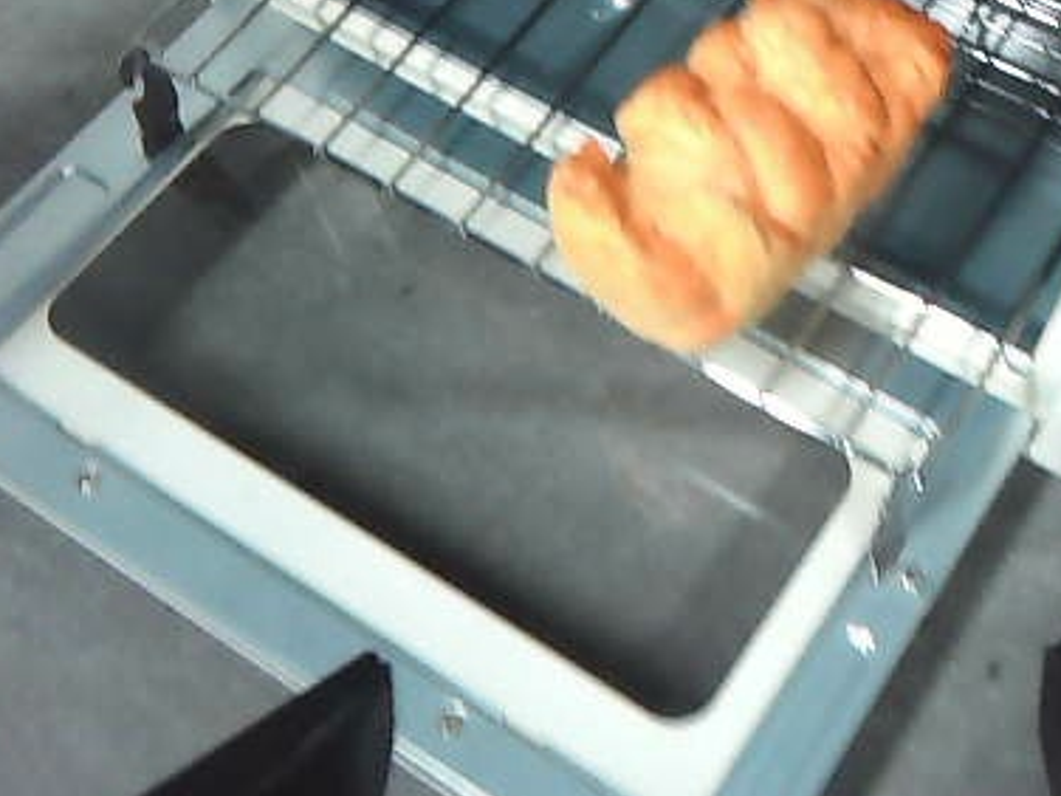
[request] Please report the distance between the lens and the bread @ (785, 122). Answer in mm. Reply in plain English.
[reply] 291mm from the camera.
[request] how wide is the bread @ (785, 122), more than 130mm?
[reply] no
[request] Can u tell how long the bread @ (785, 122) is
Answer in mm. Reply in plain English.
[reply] around 104mm
